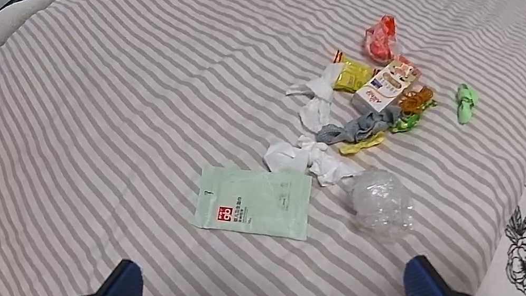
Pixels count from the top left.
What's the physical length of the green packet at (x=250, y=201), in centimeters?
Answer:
About 14.7 centimeters.
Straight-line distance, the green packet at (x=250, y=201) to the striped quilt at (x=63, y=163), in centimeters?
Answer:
About 32.2 centimeters.
